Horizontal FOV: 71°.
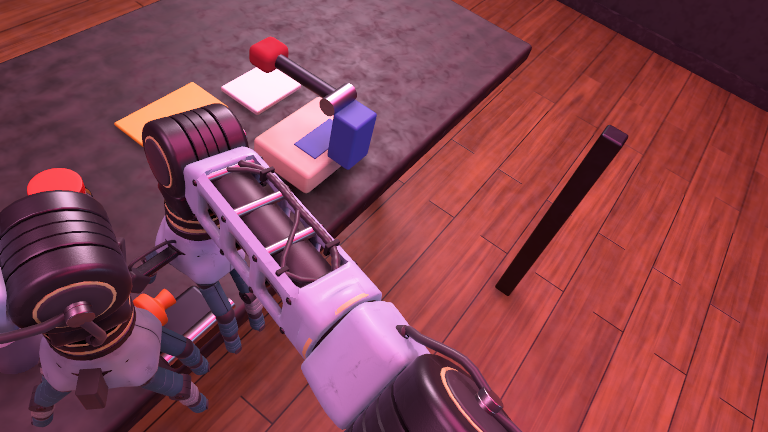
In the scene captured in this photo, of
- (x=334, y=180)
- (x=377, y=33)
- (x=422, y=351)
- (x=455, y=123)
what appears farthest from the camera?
(x=377, y=33)

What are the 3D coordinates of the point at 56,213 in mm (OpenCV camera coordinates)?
(-194, -1, 317)

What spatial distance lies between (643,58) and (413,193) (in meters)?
1.898

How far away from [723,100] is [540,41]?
1.072 m

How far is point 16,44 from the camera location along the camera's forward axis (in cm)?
216.6

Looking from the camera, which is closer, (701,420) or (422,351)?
(422,351)

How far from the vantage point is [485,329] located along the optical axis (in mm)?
1782

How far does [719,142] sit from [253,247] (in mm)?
2986

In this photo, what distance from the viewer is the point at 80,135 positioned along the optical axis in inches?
36.67

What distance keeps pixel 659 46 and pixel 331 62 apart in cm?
267.4

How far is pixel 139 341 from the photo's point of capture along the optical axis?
409mm

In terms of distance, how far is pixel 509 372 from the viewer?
170.2 cm

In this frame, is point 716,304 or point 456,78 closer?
point 456,78

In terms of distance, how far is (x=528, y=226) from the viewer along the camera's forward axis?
2106mm

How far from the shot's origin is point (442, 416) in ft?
0.882

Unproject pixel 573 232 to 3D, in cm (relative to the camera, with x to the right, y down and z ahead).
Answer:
(75.6, 6.6, 213.4)

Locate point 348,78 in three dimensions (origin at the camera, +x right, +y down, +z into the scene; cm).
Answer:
(-7.8, -30.1, 117.3)

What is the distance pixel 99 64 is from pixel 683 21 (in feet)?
10.122

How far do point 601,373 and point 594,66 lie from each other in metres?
1.832

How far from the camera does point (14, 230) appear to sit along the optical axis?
30.8 cm

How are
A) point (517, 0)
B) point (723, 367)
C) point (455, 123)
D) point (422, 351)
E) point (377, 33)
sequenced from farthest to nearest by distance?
point (517, 0) → point (723, 367) → point (377, 33) → point (455, 123) → point (422, 351)

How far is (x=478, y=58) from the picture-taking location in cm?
132.1
